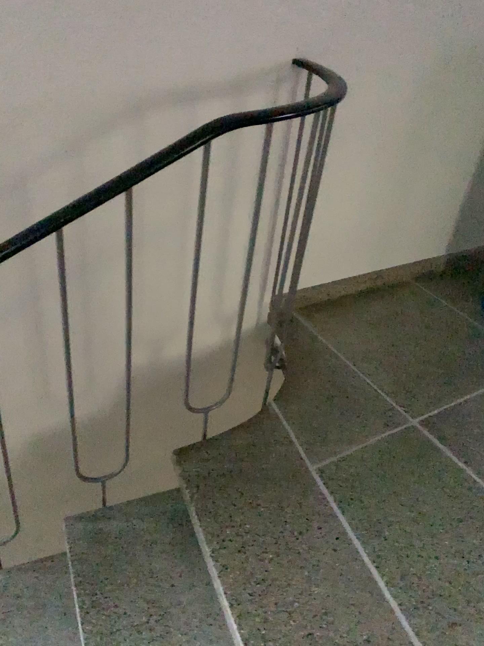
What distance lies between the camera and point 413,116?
198cm

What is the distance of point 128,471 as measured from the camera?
2111 mm

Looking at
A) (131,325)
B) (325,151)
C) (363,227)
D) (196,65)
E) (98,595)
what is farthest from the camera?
(363,227)

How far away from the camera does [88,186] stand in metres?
1.46

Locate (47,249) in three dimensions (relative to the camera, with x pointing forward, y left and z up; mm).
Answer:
(1505, 541, 185)

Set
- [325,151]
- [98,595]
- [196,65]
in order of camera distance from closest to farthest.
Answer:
[98,595] → [196,65] → [325,151]

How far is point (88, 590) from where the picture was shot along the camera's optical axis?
136 centimetres

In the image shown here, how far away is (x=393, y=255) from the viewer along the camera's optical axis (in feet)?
7.80

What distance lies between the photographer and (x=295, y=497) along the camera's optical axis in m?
1.43

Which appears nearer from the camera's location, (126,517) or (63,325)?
(126,517)

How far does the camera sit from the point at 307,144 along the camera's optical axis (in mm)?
1725

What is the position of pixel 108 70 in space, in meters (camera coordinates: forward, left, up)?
(1.33, 0.33, 0.61)

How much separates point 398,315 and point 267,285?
597 mm

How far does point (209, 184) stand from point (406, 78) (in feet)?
2.61

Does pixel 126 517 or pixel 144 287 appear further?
pixel 144 287

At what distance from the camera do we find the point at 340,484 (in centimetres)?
149

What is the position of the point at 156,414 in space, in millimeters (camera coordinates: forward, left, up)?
(2119, 334, -385)

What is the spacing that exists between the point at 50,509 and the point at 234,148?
1.53 meters

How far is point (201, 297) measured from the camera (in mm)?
1933

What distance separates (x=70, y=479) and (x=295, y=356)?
39.2 inches

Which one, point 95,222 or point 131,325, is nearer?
point 95,222

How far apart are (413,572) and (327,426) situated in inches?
19.3

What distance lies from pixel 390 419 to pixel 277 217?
0.78m
